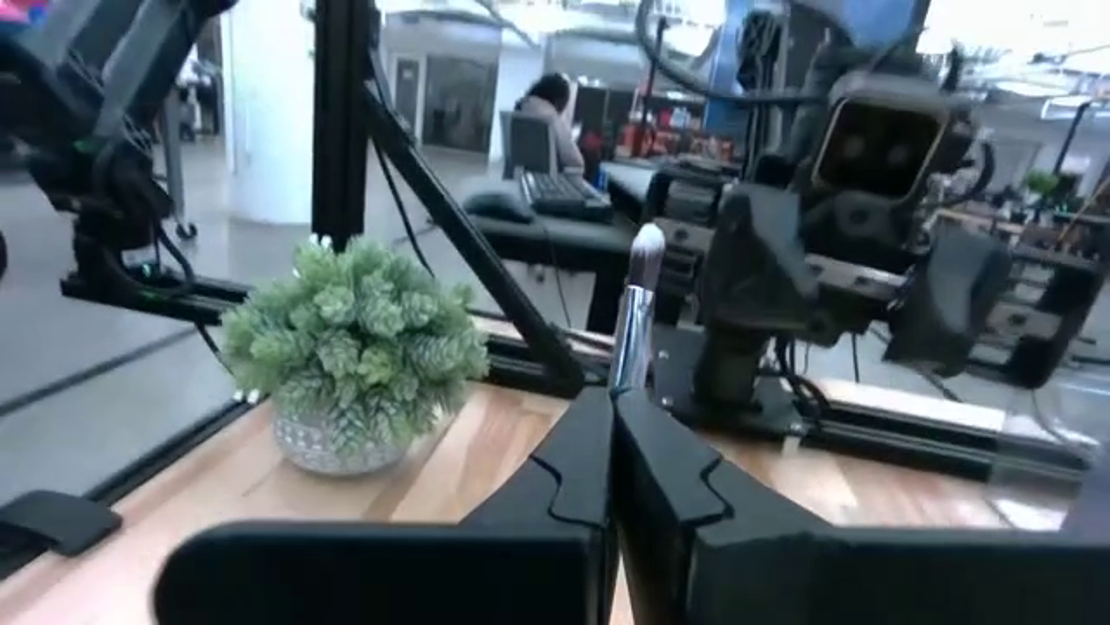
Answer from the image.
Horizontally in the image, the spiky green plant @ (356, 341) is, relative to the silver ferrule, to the left.
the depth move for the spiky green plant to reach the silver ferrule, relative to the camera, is closer
